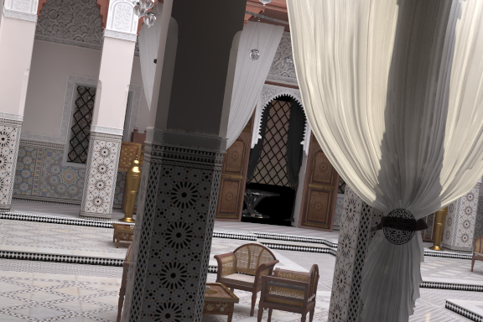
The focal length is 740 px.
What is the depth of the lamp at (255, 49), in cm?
571.9
